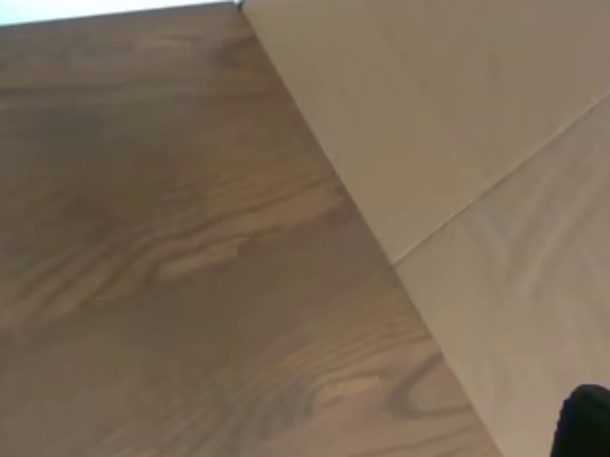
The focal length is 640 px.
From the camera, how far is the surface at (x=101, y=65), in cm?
72.4
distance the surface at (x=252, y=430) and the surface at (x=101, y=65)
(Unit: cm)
44.4
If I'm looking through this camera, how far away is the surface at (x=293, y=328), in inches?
26.5
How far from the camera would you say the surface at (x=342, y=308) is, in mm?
712
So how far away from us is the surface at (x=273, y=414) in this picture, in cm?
62.1
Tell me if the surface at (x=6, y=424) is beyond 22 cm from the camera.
yep
